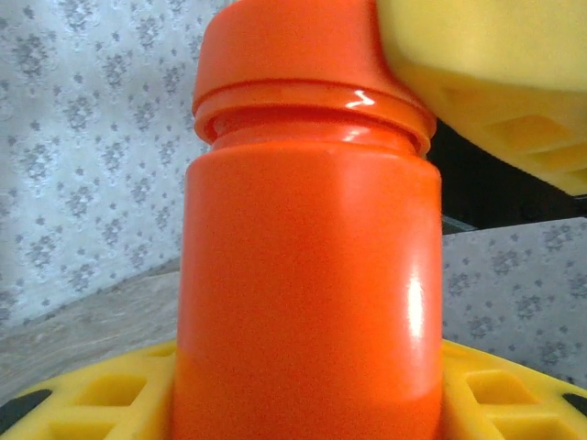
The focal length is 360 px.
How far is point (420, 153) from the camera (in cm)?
7.0
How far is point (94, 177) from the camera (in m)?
0.551
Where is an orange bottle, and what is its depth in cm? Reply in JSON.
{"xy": [308, 334], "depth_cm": 5.2}
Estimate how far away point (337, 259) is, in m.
0.053
